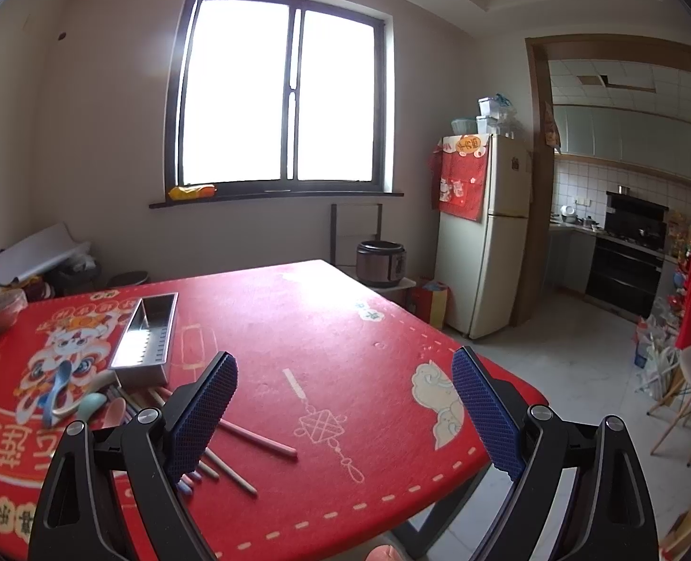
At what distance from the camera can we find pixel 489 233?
63.39 inches

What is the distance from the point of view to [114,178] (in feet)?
3.534

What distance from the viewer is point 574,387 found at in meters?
1.305

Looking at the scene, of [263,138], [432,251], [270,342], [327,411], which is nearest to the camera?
[327,411]

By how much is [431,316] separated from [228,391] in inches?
77.15

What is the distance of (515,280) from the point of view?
188.1 cm

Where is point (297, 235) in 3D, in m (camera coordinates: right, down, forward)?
(-0.280, -0.258, 1.676)

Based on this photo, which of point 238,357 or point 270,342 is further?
point 270,342

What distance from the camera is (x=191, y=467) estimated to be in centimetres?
6.5

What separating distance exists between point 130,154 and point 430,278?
2.181 meters

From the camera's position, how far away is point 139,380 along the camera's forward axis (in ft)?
1.071

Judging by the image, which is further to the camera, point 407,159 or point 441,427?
point 407,159

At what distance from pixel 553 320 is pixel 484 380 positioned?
9.160 feet

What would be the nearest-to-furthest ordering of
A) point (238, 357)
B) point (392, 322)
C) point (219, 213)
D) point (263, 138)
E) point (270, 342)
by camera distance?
point (238, 357) → point (270, 342) → point (392, 322) → point (219, 213) → point (263, 138)

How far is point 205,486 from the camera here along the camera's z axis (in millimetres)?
210

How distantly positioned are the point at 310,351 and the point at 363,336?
0.102 m

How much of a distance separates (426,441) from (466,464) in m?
0.055

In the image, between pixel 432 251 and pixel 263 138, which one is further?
pixel 432 251

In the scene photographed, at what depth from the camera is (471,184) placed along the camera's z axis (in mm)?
1657

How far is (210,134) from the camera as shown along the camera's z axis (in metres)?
1.364

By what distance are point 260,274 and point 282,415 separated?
1.835ft

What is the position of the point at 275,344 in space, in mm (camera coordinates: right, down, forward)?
(-119, 109, 480)

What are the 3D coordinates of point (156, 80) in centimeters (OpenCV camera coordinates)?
(-98.5, -104.6, 102.1)
